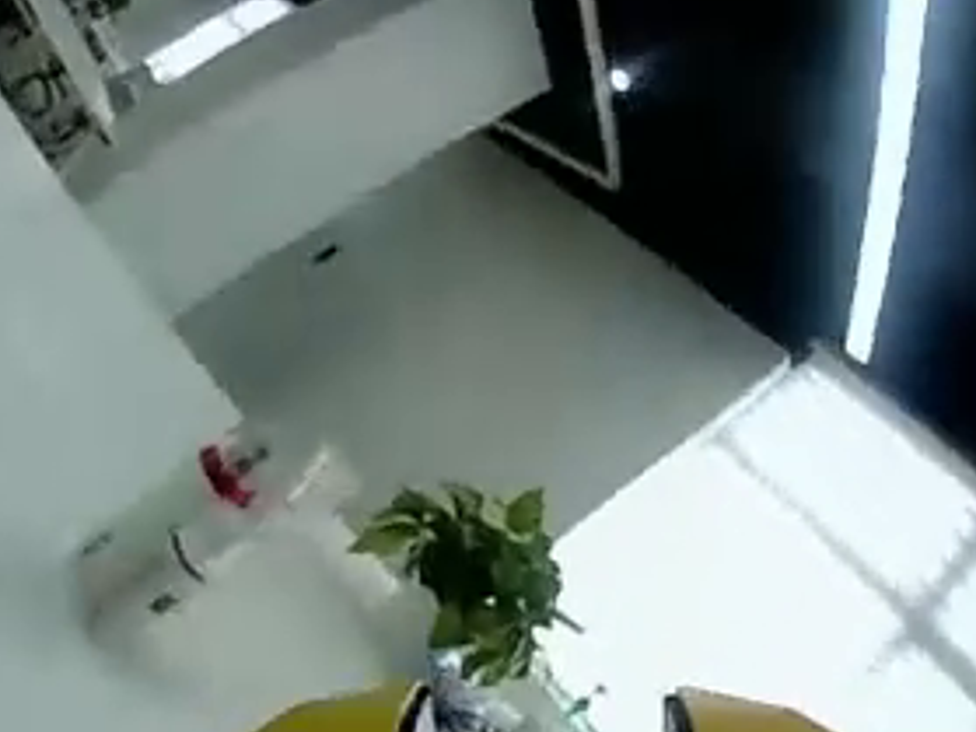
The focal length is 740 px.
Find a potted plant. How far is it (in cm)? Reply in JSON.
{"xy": [470, 544], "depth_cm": 117.2}
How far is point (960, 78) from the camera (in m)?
1.952
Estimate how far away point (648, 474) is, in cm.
287.9
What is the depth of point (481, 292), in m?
3.535
